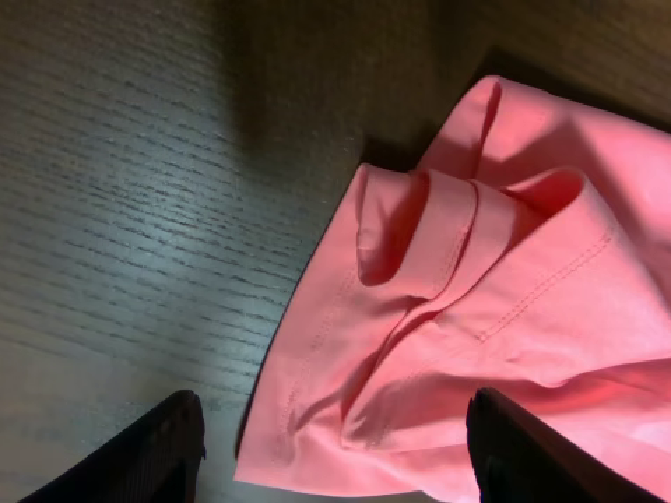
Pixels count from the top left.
(1) Would you need to slide right to line up with the pink cloth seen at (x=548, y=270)?
Solution: Yes.
(2) How far does the pink cloth lie from the point of view of this shot (inches)? A rough figure will do. Number only.
Solution: 6
